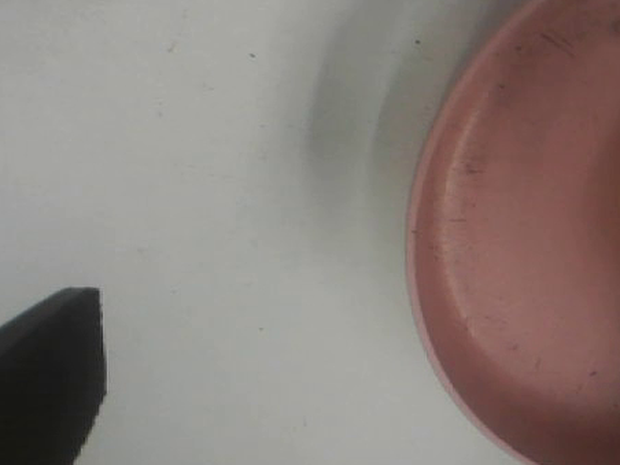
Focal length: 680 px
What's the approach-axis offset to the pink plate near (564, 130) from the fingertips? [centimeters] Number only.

12.7

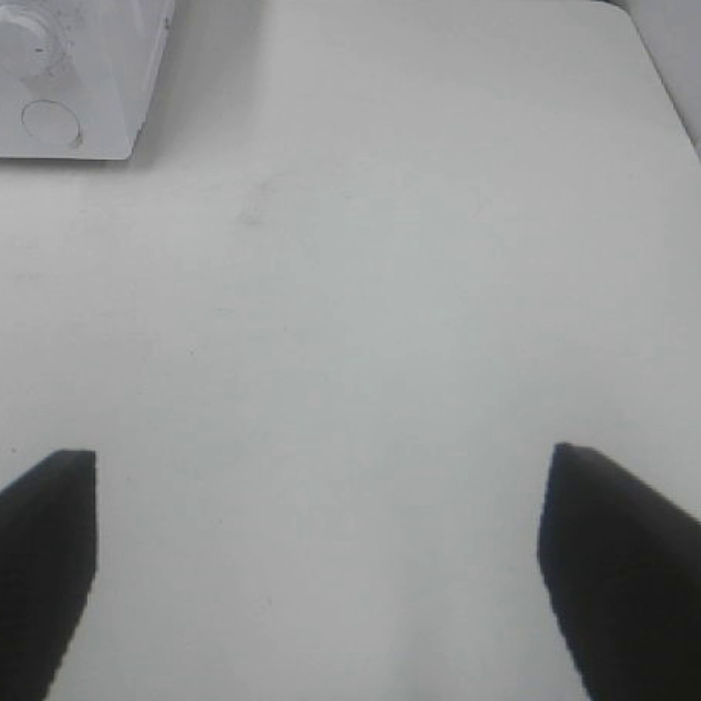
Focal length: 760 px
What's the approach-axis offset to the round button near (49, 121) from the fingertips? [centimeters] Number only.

40.1

